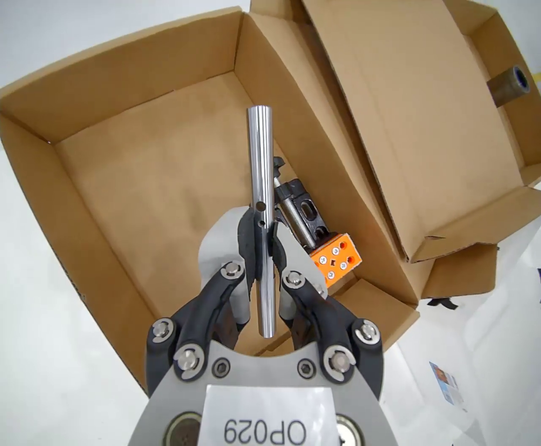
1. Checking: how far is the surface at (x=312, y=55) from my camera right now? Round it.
18cm
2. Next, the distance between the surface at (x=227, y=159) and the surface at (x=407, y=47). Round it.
26cm
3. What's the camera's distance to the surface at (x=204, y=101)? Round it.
21cm
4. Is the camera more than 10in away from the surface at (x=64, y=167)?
No
